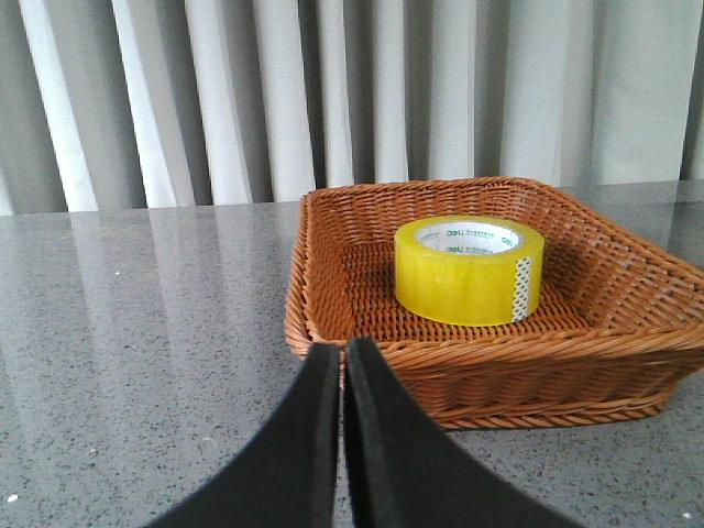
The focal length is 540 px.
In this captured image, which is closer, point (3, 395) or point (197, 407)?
point (197, 407)

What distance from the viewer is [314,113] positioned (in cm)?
77.2

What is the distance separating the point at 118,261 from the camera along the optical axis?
0.58m

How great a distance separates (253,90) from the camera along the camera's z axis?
767 mm

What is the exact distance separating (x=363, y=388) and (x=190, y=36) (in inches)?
28.68

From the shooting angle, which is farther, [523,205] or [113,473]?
[523,205]

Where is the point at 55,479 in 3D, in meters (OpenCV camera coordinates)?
(-0.156, 0.125, 0.285)

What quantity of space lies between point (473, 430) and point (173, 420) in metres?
0.18

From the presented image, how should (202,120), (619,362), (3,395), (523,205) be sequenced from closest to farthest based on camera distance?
1. (619,362)
2. (3,395)
3. (523,205)
4. (202,120)

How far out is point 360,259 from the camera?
527 millimetres

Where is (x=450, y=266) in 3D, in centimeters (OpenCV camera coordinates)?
(6.8, 1.9, 37.7)

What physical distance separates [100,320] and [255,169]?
38.6 centimetres

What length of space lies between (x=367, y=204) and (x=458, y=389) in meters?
0.30

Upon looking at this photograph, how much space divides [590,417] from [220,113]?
0.61 meters

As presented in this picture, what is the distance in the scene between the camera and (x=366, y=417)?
0.08 metres

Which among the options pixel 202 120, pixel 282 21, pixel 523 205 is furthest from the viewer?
pixel 202 120

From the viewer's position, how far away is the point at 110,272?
55.6 centimetres

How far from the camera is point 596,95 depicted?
77.8 centimetres

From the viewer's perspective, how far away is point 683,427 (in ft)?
0.98

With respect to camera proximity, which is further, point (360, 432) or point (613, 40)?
point (613, 40)

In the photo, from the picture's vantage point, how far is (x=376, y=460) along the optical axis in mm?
71

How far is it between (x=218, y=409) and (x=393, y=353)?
0.423 ft

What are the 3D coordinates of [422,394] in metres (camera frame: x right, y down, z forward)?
(0.038, 0.083, 0.291)
